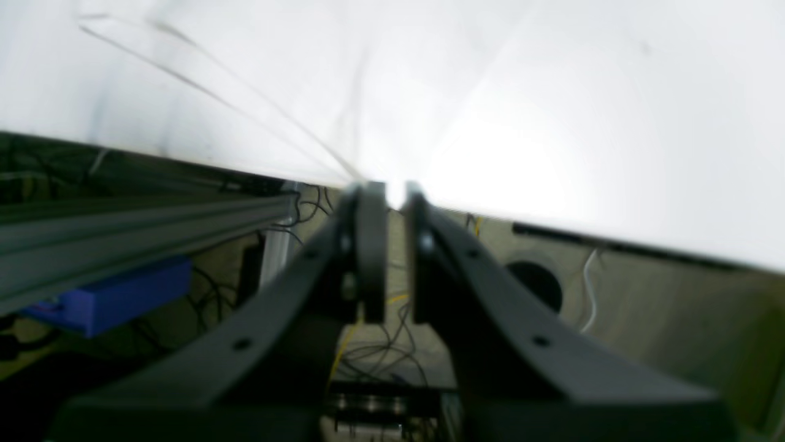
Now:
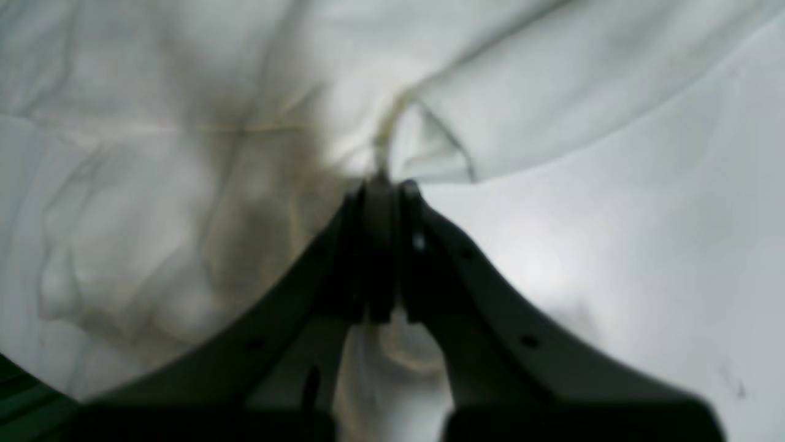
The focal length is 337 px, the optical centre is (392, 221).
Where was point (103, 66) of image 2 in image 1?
out of view
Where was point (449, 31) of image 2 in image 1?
out of view
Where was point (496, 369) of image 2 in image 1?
on the gripper
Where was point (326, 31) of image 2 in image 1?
out of view
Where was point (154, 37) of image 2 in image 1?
out of view
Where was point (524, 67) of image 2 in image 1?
out of view
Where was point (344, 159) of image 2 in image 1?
out of view
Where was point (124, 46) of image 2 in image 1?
out of view
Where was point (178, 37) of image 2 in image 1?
out of view
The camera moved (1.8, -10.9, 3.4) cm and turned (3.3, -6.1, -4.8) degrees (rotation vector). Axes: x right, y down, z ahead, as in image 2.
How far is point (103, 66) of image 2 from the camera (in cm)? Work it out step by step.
In image 1: out of view, so can't triangulate
Depth: about 13.6 cm
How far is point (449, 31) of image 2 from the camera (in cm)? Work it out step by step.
In image 1: out of view, so can't triangulate
Depth: about 13.1 cm
